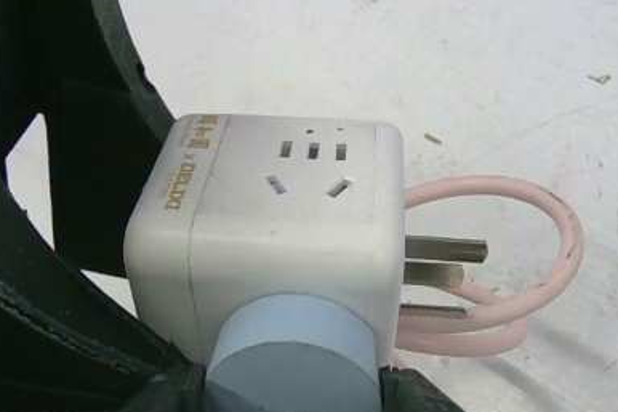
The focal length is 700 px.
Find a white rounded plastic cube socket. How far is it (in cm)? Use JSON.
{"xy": [268, 210], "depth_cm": 14.3}
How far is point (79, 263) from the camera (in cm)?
21.8
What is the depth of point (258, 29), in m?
0.484
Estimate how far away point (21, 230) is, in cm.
12.6
